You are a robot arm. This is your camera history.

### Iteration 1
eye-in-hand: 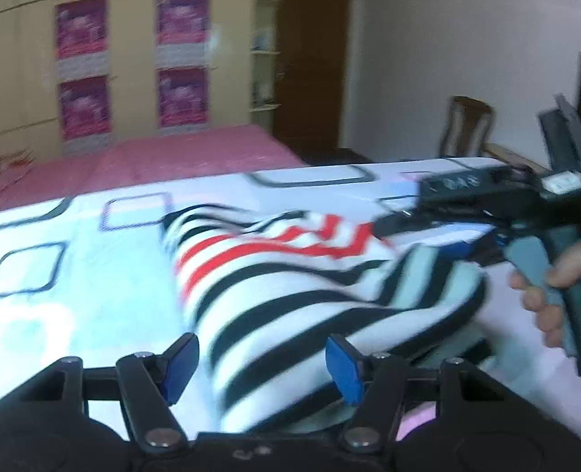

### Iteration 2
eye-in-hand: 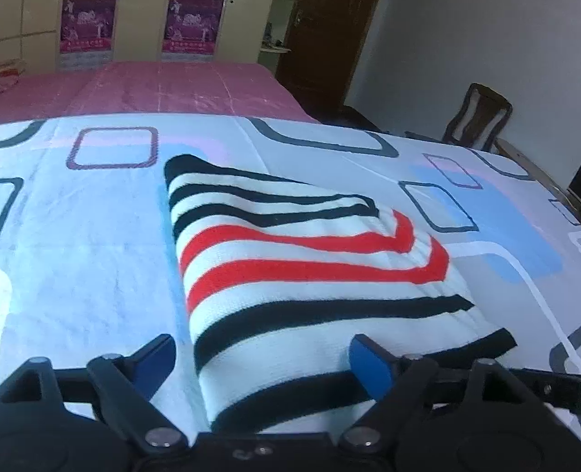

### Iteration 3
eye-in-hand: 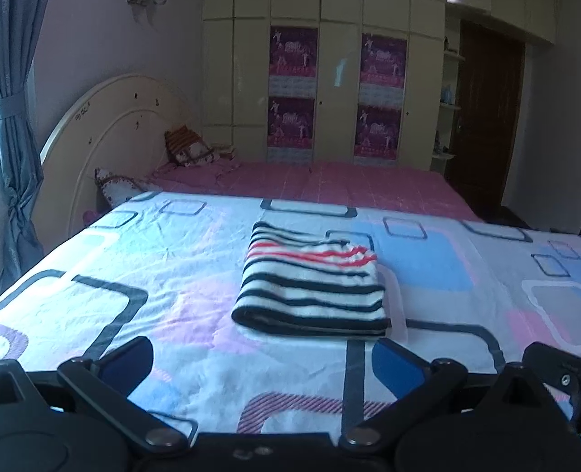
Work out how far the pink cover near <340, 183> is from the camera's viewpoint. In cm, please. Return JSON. {"estimate_cm": 186.4}
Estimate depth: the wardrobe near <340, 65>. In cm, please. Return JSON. {"estimate_cm": 252.9}
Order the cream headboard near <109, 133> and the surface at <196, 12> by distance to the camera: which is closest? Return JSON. {"estimate": "cream headboard near <109, 133>"}
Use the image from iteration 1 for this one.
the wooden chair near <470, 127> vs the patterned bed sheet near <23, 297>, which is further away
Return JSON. {"estimate": "wooden chair"}
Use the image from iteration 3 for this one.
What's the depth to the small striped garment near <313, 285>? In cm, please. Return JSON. {"estimate_cm": 48.1}
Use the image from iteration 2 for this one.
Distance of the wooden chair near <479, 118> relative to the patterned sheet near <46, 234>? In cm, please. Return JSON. {"estimate_cm": 250.4}
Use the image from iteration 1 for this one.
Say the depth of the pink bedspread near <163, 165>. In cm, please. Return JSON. {"estimate_cm": 136.1}
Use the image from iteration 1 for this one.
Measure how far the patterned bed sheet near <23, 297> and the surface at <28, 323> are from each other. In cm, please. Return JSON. {"estimate_cm": 5.0}
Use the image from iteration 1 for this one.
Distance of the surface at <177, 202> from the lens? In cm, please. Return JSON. {"estimate_cm": 50.1}
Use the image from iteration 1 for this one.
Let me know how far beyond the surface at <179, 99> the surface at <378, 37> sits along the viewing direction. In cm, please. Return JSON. {"estimate_cm": 54.4}
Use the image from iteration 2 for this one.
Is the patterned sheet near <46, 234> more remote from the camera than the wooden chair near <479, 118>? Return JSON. {"estimate": false}
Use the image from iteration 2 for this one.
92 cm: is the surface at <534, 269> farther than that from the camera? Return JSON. {"estimate": false}
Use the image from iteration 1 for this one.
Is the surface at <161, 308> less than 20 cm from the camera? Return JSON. {"estimate": false}
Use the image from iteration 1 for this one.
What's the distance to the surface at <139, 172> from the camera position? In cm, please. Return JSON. {"estimate_cm": 128.3}
